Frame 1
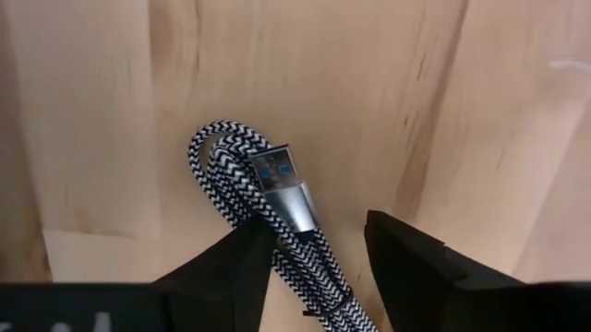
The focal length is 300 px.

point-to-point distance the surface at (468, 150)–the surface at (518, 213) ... 3.0 cm
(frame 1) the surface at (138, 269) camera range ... 9.9 cm
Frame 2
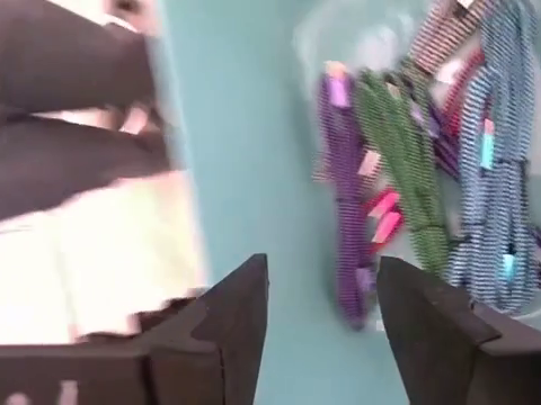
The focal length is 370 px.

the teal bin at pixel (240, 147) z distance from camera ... 21.1 cm
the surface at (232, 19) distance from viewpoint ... 21.5 cm
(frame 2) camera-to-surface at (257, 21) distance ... 23.3 cm
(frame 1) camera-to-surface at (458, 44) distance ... 7.7 cm
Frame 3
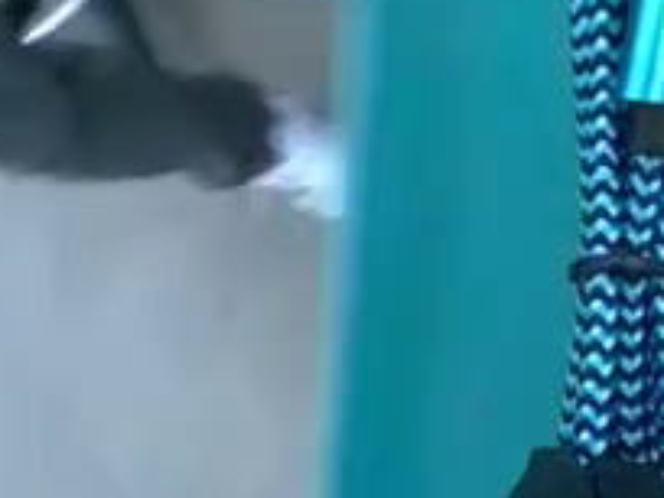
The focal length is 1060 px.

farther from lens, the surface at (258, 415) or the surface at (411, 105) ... the surface at (258, 415)
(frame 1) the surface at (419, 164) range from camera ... 8.9 cm
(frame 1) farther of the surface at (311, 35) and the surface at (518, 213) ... the surface at (518, 213)
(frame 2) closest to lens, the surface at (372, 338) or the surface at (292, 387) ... the surface at (292, 387)
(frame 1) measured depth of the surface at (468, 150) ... 8.8 cm
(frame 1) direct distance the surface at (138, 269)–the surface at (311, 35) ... 9.1 cm
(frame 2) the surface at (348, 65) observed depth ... 24.5 cm
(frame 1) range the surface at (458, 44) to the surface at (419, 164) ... 3.4 cm
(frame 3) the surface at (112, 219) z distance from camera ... 136.7 cm
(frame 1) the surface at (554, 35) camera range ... 7.6 cm
